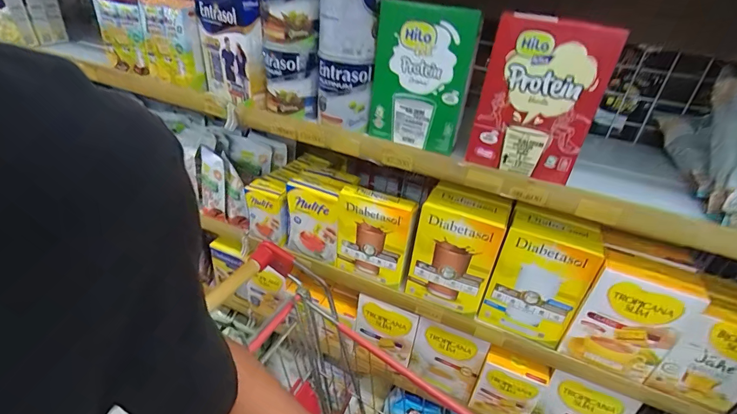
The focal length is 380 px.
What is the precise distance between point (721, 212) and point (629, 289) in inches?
5.78

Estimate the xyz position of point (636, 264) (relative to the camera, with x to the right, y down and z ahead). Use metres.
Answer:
(0.402, 0.086, 0.571)

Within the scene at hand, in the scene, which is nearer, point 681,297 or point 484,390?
point 681,297

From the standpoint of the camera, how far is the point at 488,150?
1.790 feet

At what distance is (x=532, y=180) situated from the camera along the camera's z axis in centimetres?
52.9

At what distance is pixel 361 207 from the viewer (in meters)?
0.681

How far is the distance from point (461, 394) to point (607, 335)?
32.8cm

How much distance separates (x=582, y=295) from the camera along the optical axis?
0.592 meters

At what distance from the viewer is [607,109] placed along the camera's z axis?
0.748 m

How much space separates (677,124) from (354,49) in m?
0.580

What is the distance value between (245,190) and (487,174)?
1.607ft

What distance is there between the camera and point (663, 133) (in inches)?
27.49

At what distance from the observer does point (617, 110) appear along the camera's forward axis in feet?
2.445

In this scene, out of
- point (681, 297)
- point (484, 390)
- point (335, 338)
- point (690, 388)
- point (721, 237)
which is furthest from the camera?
point (335, 338)

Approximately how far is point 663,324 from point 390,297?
0.432 meters

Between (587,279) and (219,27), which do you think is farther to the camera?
(219,27)

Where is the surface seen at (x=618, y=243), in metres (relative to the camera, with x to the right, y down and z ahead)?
(0.394, 0.058, 0.601)

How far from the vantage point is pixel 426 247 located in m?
0.669

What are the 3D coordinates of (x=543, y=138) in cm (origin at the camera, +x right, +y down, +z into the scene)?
(23.3, -9.1, 50.8)

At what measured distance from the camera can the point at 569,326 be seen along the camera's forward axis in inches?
24.56

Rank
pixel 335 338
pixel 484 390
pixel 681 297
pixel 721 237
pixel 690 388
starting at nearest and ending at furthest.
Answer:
pixel 721 237, pixel 681 297, pixel 690 388, pixel 484 390, pixel 335 338

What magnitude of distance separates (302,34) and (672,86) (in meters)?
0.668

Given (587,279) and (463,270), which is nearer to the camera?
(587,279)
